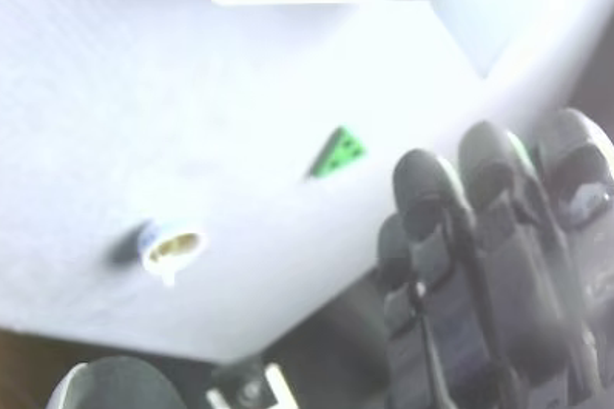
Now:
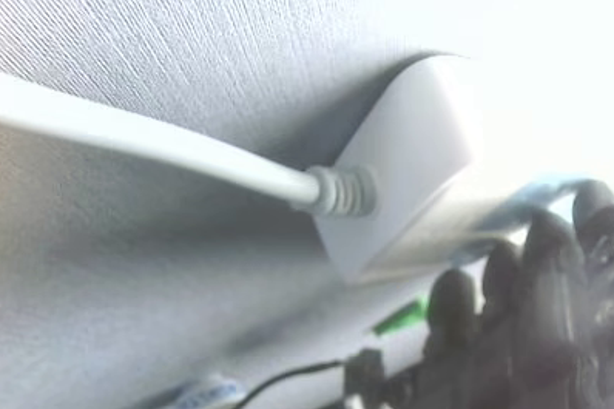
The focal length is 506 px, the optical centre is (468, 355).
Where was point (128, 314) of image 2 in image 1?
[45, 90]
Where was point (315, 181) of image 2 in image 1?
out of view
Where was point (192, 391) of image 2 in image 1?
[155, 236]
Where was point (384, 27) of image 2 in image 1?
out of view
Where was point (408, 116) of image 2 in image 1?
out of view
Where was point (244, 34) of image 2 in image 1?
out of view
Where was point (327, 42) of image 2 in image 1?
out of view
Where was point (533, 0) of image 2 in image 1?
out of view
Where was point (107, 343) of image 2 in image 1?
[39, 135]
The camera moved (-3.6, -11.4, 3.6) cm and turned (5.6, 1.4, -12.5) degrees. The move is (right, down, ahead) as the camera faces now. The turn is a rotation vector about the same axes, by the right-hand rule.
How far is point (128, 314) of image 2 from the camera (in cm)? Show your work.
Same point in image 1: (45, 90)
Lens distortion: too large to triangulate
Depth by eye: about 18.3 cm
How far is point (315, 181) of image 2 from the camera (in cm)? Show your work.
Same point in image 1: out of view, so can't triangulate
Depth by eye: about 13.2 cm
